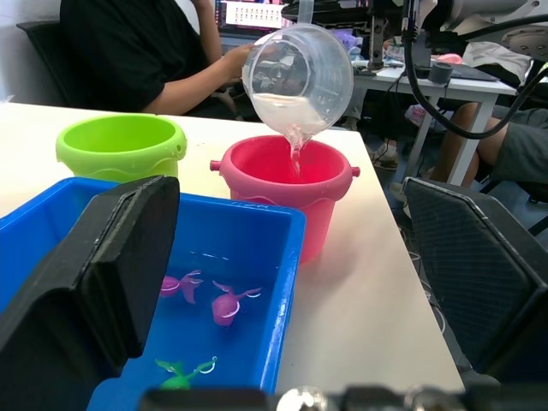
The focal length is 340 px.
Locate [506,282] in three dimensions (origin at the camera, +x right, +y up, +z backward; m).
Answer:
(0.042, -0.015, -0.060)

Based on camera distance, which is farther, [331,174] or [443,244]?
[331,174]

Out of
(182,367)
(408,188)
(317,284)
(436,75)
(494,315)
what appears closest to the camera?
(494,315)

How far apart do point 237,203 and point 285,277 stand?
0.251 feet

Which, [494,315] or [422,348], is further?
[422,348]

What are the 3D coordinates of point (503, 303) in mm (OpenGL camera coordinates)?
(42, -19, -61)

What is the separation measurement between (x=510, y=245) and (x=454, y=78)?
118.1 cm

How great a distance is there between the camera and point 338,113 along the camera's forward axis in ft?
0.94

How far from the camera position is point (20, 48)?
0.84m

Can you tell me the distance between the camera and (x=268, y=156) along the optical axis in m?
0.34

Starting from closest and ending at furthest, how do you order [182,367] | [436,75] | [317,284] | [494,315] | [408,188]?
[494,315] < [408,188] < [182,367] < [317,284] < [436,75]

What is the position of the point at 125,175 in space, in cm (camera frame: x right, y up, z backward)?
(-12.3, 2.3, -28.1)

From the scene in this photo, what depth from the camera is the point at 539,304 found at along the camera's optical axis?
5.5cm

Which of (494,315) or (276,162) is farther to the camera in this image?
(276,162)

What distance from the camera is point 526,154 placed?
111.5cm

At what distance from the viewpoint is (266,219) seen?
24.1 cm

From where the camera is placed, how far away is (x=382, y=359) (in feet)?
0.78

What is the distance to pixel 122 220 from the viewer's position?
0.07m

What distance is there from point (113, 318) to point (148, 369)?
163 millimetres

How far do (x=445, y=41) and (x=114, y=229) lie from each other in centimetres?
34.0

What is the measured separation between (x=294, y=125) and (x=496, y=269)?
24.3 cm

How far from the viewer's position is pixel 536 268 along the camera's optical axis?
2.24 inches
